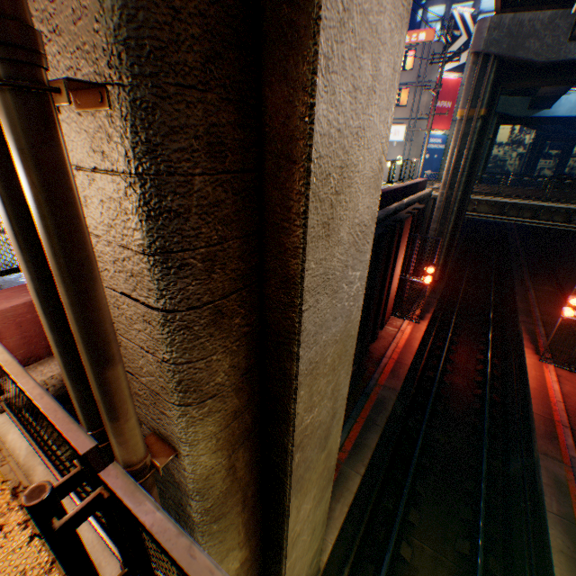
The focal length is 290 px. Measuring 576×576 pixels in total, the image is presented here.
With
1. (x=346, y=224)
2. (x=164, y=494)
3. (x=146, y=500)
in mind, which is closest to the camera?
(x=146, y=500)

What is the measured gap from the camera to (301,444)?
9.95 feet

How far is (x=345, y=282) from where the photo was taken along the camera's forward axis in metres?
2.82

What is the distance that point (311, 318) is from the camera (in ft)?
7.74

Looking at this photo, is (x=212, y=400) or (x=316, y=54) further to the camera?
(x=212, y=400)

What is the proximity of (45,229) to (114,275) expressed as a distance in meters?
0.62

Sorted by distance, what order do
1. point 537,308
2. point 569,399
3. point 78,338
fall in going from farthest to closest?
point 537,308 → point 569,399 → point 78,338

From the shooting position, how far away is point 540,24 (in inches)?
562

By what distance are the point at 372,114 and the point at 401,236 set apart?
12306 mm

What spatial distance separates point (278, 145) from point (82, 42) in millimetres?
1035

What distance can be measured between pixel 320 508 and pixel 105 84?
237 inches

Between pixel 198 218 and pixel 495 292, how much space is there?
91.6 ft

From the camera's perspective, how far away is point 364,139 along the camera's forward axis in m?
2.29

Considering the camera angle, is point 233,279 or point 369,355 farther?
point 369,355

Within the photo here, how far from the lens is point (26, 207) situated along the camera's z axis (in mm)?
1651

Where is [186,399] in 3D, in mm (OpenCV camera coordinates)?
(-741, 813, 2107)

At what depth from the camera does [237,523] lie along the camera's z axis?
3141mm

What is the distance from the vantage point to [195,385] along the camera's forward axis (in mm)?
2080

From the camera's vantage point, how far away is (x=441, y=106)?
28.0m

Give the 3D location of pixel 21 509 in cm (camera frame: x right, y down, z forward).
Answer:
(-189, 158, 204)

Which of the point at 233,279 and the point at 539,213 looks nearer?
the point at 233,279

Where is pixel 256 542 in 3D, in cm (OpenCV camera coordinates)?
(-41, 334, 379)

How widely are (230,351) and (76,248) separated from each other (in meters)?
1.19
